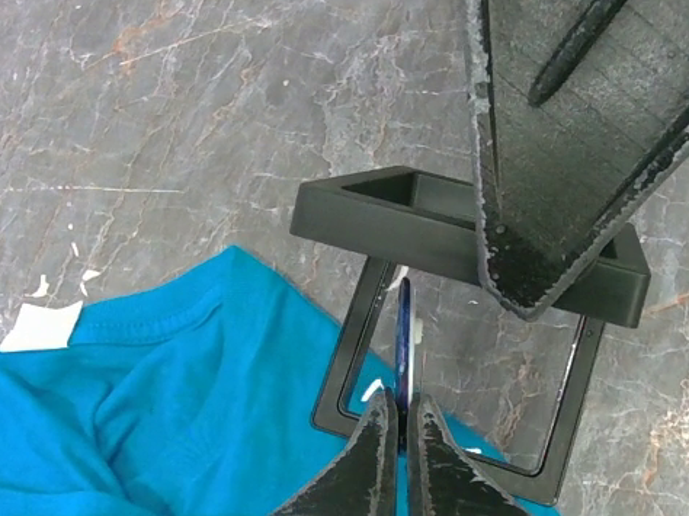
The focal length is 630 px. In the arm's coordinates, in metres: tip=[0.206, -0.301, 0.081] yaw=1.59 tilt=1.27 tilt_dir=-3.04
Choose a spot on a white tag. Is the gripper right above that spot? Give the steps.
White tag: at (42, 329)
Where the gripper would land: (461, 459)
Gap right in the image ≈ -0.157 m
Gap up in the image ≈ 0.053 m
Image right, in the arm's axes = (cos(yaw), sin(yaw)) = (cos(1.59), sin(1.59)) = (-0.019, 1.000)
Image up, in the arm's axes = (-sin(yaw), cos(yaw)) = (-1.000, -0.019)
Move = gap right × image right + gap up × image up = -0.157 × (-0.019, 1.000) + 0.053 × (-1.000, -0.019) = (-0.050, -0.158) m
Target = tip + move = (0.206, -0.301) + (-0.050, -0.158) = (0.156, -0.459) m
Length of the move = √((-0.050)² + (-0.158)²) = 0.166 m
Lined up (within 0.02 m)? 0.166 ≥ 0.02, so no
